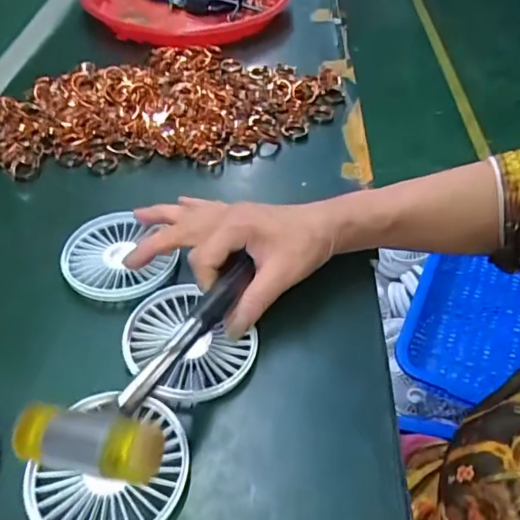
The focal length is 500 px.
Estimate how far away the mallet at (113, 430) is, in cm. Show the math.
Edge pixels: (13, 451), (256, 268)
True span ≈ 16.6 cm
Apparent span = √((256 - 13)² + (451 - 268)²) = 304 px
Distance from the camera = focal length · true span / apparent span = 500 · 16.6 / 304 = 27.3 cm
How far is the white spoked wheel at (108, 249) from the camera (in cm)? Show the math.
Edge pixels: (59, 257), (179, 256)
True span ≈ 9.2 cm
Apparent span = √((179 - 59)² + (257 - 256)²) = 120 px
Distance from the camera = focal length · true span / apparent span = 500 · 9.2 / 120 = 38.3 cm
